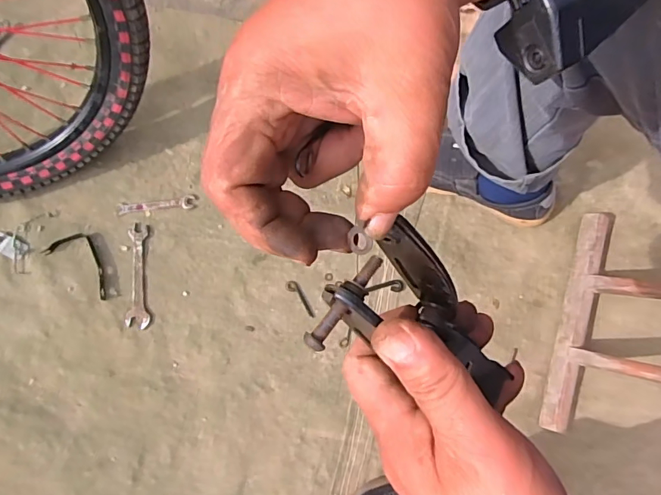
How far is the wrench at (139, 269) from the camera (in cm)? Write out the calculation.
Opposite edges: (143, 223), (139, 329)
Actual size across the line of sight ≈ 15.3 cm
Size in the image = √((143 - 139)² + (329 - 223)²) = 106 px
Focal length ≈ 450 px
Depth = focal length · actual size / size in the image = 450 · 15.3 / 106 = 65.0 cm
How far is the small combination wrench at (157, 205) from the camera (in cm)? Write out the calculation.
Opposite edges: (117, 209), (197, 201)
Actual size across the line of sight ≈ 12.1 cm
Size in the image = √((197 - 117)² + (209 - 201)²) = 80 px
Depth = focal length · actual size / size in the image = 450 · 12.1 / 80 = 68.1 cm
